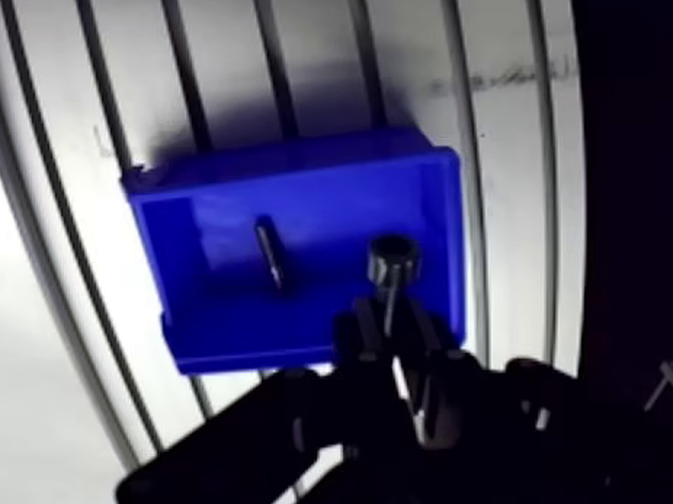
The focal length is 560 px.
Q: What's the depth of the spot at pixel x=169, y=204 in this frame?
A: 30.1 cm
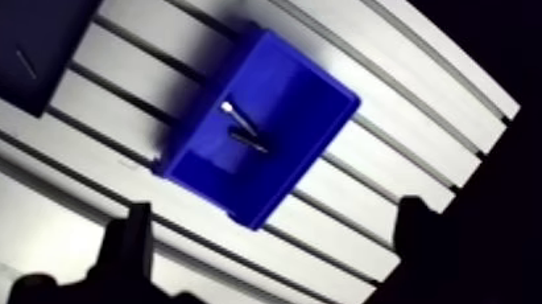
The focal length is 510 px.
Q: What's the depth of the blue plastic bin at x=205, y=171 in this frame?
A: 48.5 cm
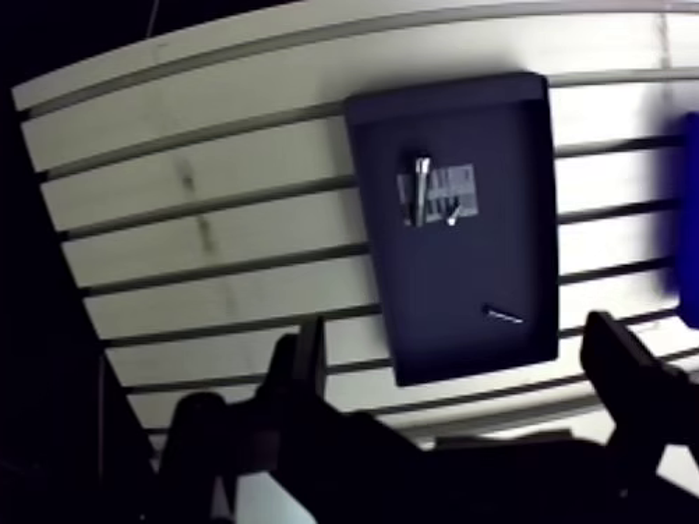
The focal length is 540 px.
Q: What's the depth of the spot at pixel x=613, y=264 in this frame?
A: 37.7 cm
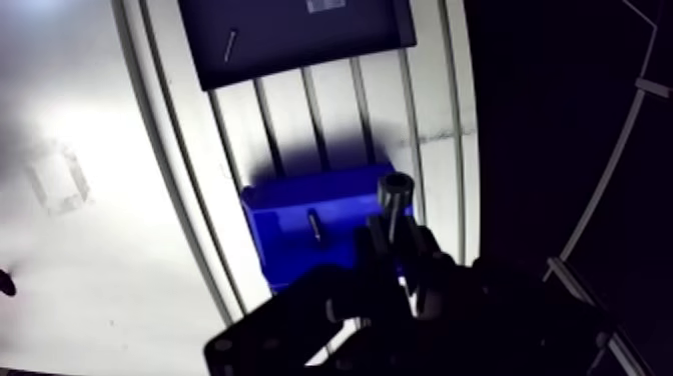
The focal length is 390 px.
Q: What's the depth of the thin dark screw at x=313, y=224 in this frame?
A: 43.3 cm
